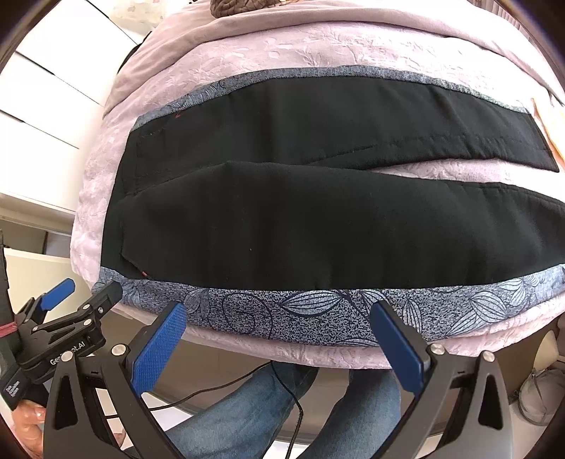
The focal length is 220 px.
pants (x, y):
(317, 230)
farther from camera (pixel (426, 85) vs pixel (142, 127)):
pixel (142, 127)
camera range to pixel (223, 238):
19.2 cm
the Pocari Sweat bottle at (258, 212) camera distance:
no Pocari Sweat bottle visible
